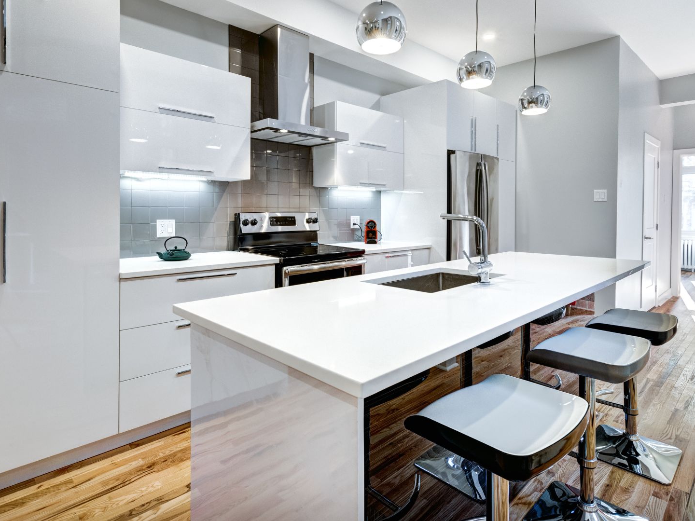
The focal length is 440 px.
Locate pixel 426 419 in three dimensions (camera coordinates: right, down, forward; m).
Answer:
(0.19, 0.38, 1.05)

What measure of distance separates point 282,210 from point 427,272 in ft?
5.36

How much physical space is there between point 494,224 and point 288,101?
2.29 m

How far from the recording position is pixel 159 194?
2911 mm

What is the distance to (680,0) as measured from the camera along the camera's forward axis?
10.8 ft

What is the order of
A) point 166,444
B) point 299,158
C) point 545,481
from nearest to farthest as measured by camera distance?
point 545,481, point 166,444, point 299,158

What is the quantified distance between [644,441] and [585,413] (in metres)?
1.45

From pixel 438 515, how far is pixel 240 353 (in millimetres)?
1080

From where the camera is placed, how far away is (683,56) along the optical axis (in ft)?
14.4

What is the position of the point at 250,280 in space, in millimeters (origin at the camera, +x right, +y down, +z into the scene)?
(-579, 118, 2704)

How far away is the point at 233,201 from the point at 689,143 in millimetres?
5998

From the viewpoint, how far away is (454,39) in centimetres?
410

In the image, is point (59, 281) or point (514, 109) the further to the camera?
point (514, 109)

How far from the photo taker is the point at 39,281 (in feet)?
6.51

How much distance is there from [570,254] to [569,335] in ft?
9.87

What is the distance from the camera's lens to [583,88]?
164 inches

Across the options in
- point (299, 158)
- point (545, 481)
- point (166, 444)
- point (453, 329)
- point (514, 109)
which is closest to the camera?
point (453, 329)

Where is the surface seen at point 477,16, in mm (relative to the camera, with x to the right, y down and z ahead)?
(968, -1814, 3251)

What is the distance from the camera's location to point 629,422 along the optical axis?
207cm

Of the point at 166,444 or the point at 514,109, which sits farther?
the point at 514,109

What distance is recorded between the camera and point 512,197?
466 cm

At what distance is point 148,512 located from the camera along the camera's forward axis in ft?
5.77

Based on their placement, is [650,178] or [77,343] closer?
[77,343]
